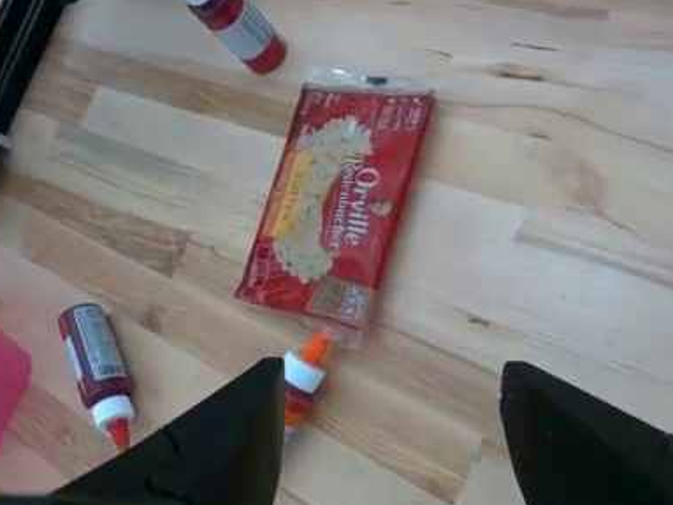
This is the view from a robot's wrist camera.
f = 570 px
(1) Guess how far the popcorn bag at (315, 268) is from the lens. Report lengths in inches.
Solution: about 14.8 inches
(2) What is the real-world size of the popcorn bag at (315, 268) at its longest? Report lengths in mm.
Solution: about 173 millimeters
